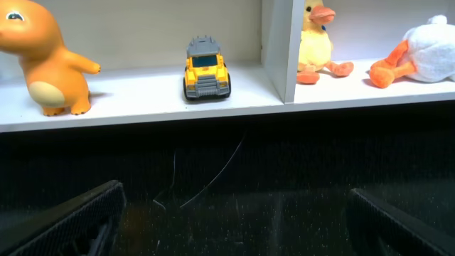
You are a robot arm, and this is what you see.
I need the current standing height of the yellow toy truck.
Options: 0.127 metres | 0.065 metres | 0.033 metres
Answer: 0.065 metres
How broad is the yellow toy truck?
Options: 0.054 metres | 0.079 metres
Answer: 0.054 metres
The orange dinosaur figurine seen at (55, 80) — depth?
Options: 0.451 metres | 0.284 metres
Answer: 0.284 metres
